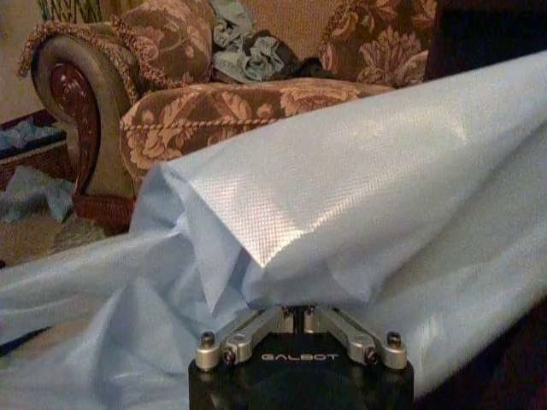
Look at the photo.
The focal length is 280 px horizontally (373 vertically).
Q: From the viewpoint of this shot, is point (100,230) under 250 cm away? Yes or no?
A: Yes.
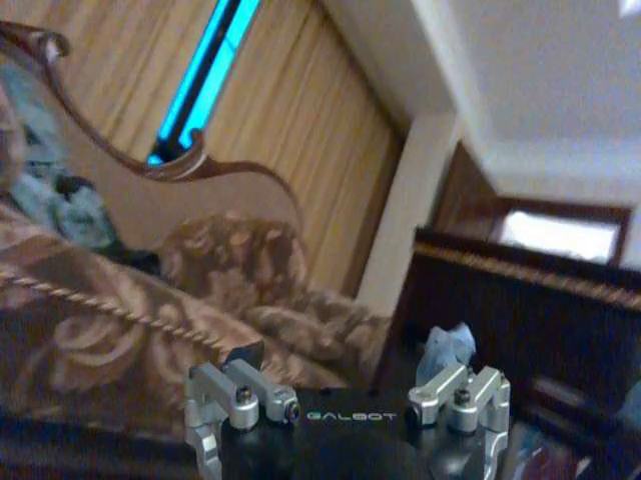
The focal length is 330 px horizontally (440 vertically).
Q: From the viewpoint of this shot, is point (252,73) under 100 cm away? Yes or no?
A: No.
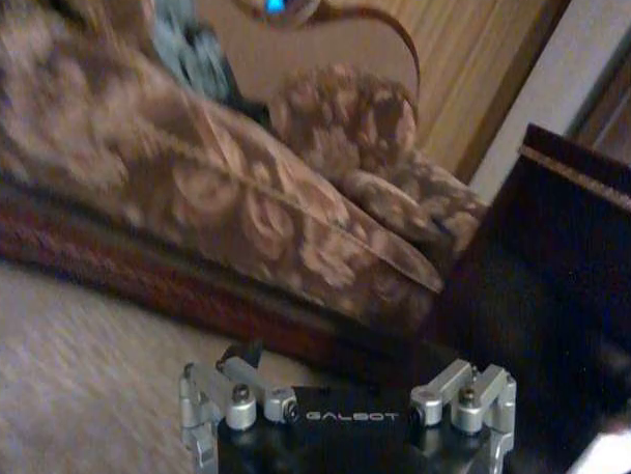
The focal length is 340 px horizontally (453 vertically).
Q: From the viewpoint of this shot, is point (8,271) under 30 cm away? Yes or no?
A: No.
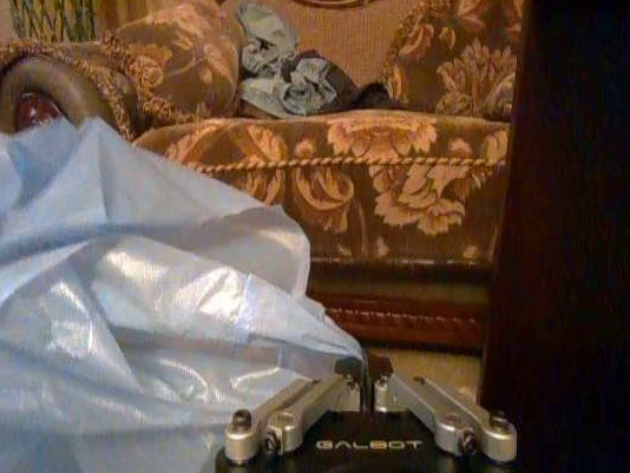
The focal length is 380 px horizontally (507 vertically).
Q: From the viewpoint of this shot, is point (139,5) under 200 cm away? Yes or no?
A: No.
